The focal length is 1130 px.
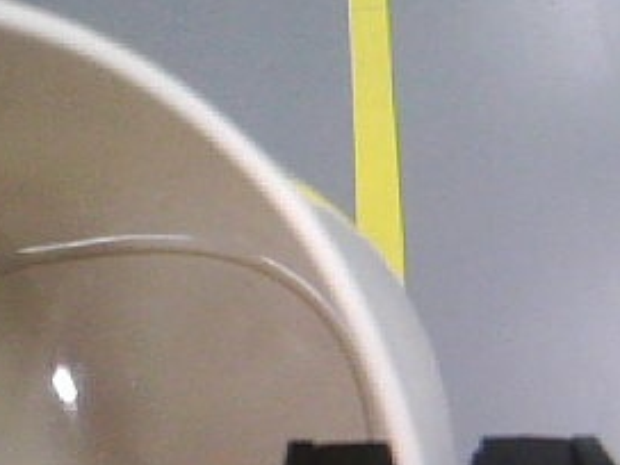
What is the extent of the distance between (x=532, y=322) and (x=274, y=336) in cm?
111.0

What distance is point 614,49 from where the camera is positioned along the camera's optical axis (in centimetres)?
154.2

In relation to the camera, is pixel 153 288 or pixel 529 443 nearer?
pixel 529 443

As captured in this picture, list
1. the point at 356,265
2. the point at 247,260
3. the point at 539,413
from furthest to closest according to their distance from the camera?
the point at 539,413
the point at 247,260
the point at 356,265

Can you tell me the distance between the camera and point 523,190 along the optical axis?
4.576 feet

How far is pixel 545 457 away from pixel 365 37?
5.045 feet

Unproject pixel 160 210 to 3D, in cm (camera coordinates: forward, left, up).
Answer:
(17.6, 2.3, 0.3)

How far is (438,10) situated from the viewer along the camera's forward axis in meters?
1.647

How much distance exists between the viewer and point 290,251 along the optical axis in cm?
17.2

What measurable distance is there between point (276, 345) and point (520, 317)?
111.2 centimetres

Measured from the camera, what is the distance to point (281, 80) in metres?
1.579

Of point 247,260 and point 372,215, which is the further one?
point 372,215

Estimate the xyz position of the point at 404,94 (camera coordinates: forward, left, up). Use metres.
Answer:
(1.540, -0.129, 0.190)

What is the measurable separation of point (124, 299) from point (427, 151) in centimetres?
128.4

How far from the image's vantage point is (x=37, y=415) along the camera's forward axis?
203 millimetres

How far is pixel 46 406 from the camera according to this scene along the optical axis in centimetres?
20.3

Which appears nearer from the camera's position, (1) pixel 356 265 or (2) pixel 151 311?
(1) pixel 356 265

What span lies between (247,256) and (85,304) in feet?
0.111

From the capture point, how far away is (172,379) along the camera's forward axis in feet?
0.657

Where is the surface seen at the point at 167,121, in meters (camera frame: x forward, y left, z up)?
(0.147, 0.018, 0.014)

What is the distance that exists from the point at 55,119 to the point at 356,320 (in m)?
0.061

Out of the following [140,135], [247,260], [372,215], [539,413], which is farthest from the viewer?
[372,215]

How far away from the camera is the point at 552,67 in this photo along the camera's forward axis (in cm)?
153.5
